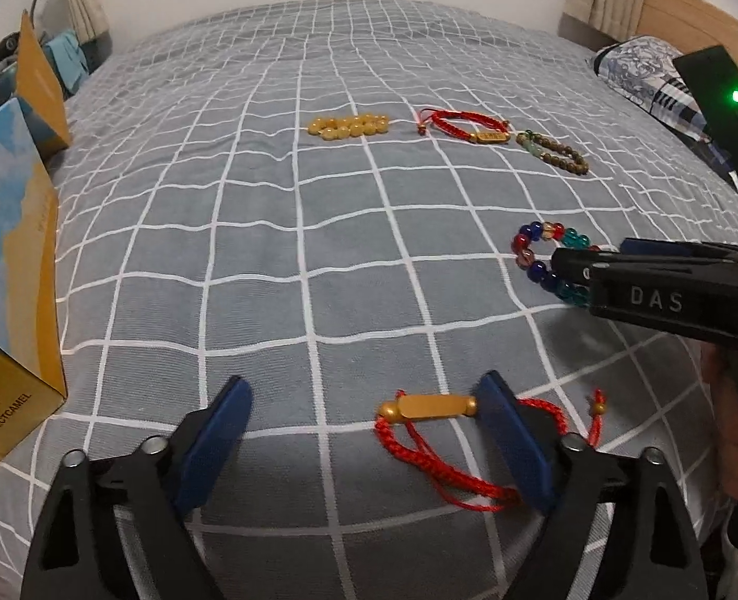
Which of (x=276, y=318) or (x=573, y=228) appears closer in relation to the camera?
(x=276, y=318)

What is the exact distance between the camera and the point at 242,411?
98 mm

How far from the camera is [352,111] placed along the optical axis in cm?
23.5

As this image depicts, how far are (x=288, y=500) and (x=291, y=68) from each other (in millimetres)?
497

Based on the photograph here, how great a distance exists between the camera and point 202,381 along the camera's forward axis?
110 mm

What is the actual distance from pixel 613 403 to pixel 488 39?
93.4 cm

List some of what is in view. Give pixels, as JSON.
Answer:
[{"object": "red string bracelet", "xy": [448, 439]}]

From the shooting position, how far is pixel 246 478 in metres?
0.089

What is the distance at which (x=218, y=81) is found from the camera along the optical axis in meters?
0.342

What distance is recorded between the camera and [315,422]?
0.104 metres

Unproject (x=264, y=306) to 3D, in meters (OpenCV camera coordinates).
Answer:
(-0.045, 0.003, 0.133)

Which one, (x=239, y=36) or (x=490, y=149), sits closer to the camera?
(x=490, y=149)

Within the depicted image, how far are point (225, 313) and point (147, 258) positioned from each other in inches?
2.31

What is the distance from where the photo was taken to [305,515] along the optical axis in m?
0.083

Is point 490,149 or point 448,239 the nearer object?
point 448,239

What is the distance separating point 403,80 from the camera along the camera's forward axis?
1.046ft

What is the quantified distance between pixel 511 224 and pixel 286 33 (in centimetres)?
78.0

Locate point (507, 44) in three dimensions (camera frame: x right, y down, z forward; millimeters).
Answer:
(389, -706, 618)
